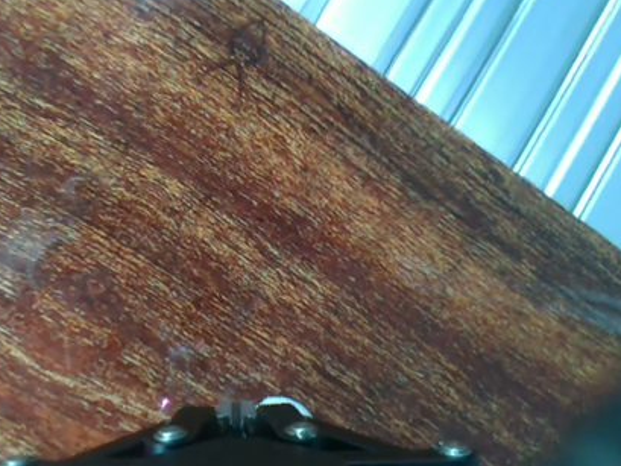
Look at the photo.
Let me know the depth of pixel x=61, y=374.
0.273 meters.
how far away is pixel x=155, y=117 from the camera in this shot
0.279 meters.
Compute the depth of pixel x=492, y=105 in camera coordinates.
0.329 meters.
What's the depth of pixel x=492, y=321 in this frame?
0.334 meters.
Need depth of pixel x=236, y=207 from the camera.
0.292 meters.
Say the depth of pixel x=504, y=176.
0.331 meters.
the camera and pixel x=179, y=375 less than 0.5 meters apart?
Yes.
